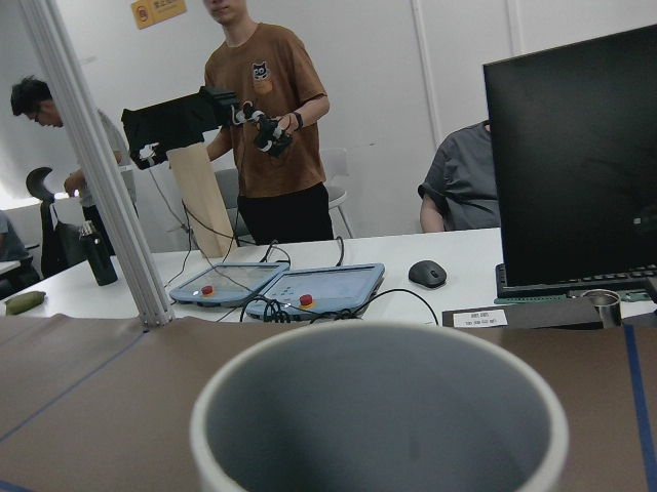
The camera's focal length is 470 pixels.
which nearer the point at (x=277, y=470) vs the point at (x=210, y=212):
the point at (x=277, y=470)
sensor-to-point at (x=284, y=305) distance:
42.1 inches
depth margin the point at (x=235, y=119) over the point at (x=406, y=380):
52.6 inches
